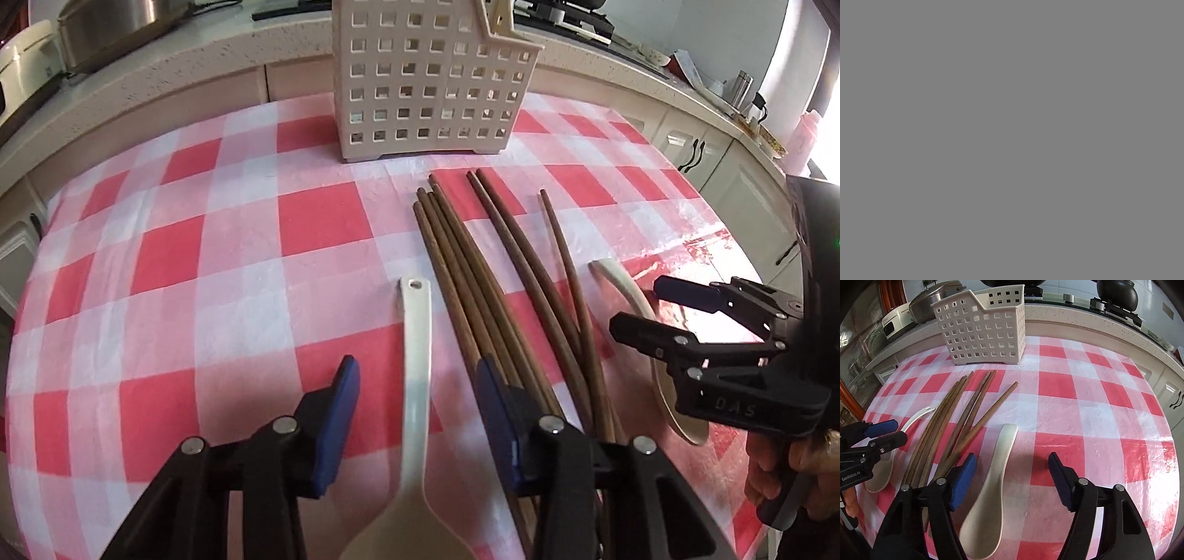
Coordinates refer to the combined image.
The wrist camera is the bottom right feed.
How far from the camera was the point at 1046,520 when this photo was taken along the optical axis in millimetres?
94

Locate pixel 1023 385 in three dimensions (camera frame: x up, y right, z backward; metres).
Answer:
(0.055, 0.015, -0.191)

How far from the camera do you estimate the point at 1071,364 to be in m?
0.219

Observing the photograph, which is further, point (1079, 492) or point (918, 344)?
point (918, 344)

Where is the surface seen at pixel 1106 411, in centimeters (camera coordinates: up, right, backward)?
(1.6, 13.3, -15.3)

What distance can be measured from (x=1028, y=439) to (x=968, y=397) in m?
0.109

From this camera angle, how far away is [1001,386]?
194mm

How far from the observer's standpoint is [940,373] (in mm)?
241

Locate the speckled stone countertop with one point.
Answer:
(1076, 320)

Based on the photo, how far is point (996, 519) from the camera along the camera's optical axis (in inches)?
3.61

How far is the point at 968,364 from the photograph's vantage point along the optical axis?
0.801 feet

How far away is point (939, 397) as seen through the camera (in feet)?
0.641

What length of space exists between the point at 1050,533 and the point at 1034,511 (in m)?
0.030

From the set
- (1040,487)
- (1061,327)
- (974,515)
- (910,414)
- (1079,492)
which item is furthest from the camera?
(1061,327)

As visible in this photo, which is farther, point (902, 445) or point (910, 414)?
point (910, 414)

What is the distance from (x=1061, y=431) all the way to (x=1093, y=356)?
9.17 inches

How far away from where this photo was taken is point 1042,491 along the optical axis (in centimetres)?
11.1

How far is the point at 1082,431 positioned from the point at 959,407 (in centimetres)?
16.5
